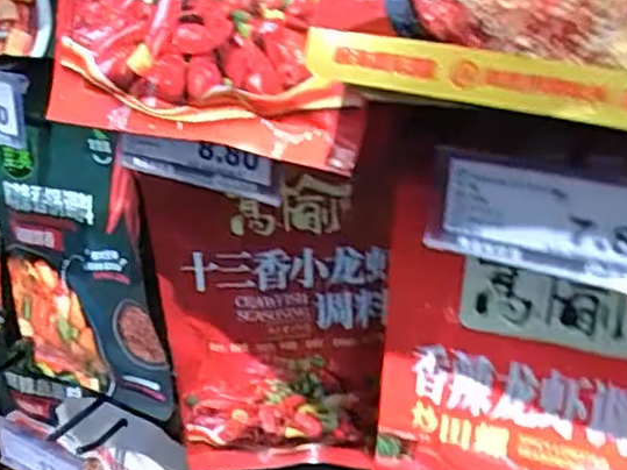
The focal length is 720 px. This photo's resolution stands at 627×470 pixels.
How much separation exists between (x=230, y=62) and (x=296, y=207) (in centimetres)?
15.1

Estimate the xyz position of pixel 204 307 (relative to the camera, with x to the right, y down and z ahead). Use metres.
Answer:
(-0.075, 0.050, 0.485)

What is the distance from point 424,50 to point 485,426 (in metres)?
0.220

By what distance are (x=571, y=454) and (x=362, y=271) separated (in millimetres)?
166

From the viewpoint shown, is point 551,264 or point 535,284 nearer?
point 551,264

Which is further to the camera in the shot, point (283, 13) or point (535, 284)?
point (535, 284)

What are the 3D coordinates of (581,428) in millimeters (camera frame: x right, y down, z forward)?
(135, 98, 374)

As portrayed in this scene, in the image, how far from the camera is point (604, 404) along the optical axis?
1.209ft

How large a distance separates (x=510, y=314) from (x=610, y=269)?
0.095 m

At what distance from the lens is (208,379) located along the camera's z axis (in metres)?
0.509

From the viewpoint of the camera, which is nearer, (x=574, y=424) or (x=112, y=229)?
(x=574, y=424)

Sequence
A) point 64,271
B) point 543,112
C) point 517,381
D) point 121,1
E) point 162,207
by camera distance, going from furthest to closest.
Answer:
1. point 64,271
2. point 162,207
3. point 517,381
4. point 121,1
5. point 543,112

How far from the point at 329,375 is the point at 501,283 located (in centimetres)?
17.0

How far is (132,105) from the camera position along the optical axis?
358 mm

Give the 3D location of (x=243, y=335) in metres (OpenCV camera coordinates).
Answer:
(-0.048, 0.069, 0.489)

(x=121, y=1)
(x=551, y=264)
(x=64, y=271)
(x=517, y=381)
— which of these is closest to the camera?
(x=551, y=264)

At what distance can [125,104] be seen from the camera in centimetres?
36.0

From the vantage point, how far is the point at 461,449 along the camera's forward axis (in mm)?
398

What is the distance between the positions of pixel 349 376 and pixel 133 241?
177mm

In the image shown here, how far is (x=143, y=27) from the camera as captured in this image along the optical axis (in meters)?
0.339

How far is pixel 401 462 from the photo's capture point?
42.2 cm

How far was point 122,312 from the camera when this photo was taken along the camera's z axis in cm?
51.4

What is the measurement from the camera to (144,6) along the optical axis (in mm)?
336
